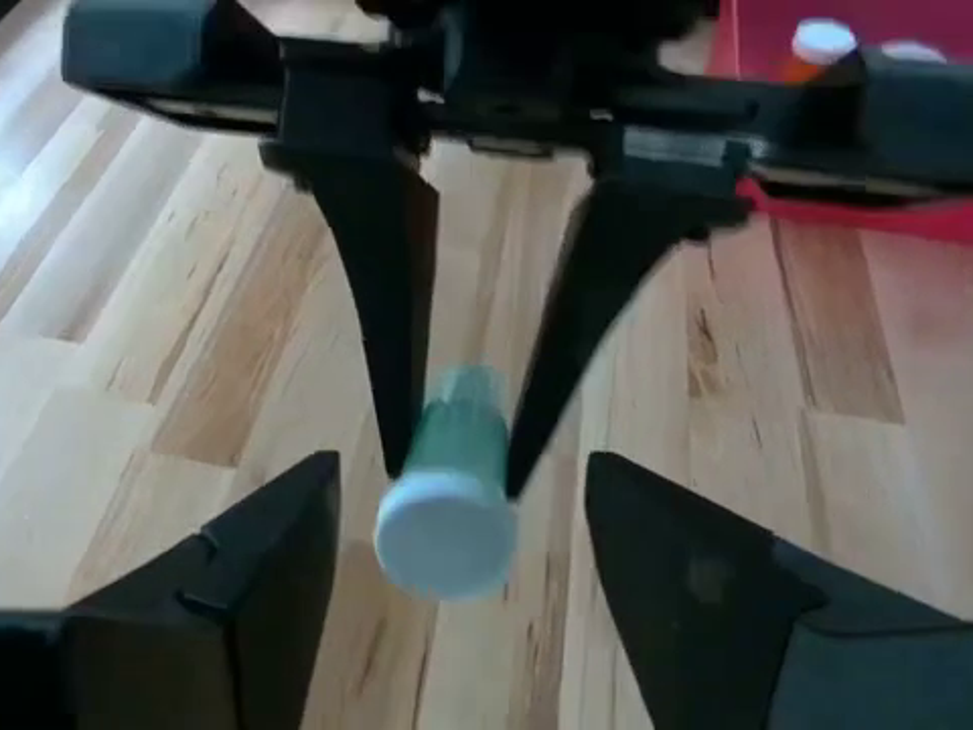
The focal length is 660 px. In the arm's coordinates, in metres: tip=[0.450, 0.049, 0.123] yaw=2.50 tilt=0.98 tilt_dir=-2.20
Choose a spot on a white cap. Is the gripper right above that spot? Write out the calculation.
White cap: pixel (824, 37)
Going straight down, the gripper lands at: (469, 551)
Gap right in the picture ≈ 0.187 m
Gap up in the picture ≈ 0.272 m
Picture right, in the arm's axes = (cos(yaw), sin(yaw)) = (cos(2.50), sin(2.50)) = (-0.801, 0.598)
Picture up, in the arm's axes = (-sin(yaw), cos(yaw)) = (-0.598, -0.801)
Move = gap right * picture right + gap up * picture up = 0.187 * (-0.801, 0.598) + 0.272 * (-0.598, -0.801) = (-0.312, -0.106) m
Goal = tip + move = (0.450, 0.049) + (-0.312, -0.106) = (0.138, -0.057) m
Distance to move = sqrt((-0.312)^2 + (-0.106)^2) = 0.330 m
Lined up (within 0.02 m)? 0.330 >= 0.02, so no
